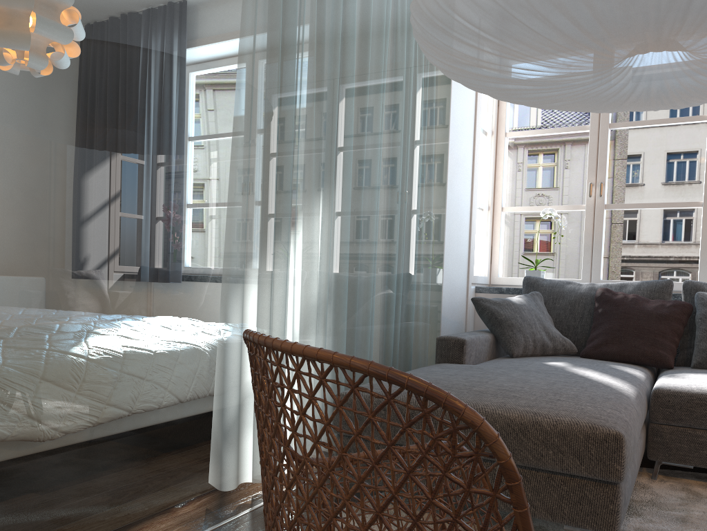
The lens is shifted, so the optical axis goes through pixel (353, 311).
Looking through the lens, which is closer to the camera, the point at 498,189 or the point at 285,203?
the point at 285,203

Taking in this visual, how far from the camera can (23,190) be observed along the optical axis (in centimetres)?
133

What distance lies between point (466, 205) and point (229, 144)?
7.52 feet

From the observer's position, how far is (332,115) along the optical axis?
2434 millimetres

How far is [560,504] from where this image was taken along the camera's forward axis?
5.95ft

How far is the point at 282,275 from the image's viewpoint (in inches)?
86.4

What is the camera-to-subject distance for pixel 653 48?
1.63 metres

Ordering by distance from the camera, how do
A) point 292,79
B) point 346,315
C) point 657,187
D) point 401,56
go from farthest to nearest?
point 657,187
point 401,56
point 346,315
point 292,79

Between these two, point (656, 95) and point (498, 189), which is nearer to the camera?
point (656, 95)

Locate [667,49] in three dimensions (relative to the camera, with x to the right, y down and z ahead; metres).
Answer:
(0.85, -0.71, 1.65)

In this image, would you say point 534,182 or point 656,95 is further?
point 534,182

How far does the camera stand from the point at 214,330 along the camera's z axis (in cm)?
190

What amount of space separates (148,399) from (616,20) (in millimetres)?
1547

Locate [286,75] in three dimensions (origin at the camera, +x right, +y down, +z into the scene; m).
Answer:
(-0.23, -0.83, 2.15)

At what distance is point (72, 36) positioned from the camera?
1.42m

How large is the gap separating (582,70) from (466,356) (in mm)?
1465

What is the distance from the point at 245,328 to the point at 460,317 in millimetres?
2163

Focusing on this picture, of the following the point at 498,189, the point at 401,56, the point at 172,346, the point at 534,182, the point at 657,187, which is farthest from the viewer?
the point at 534,182

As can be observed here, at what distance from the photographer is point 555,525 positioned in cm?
205

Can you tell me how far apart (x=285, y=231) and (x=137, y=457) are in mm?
936

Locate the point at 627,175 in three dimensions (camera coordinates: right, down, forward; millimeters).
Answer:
(25070, -12457, 55915)

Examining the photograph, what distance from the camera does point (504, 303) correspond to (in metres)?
3.38

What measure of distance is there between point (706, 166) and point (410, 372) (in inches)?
101
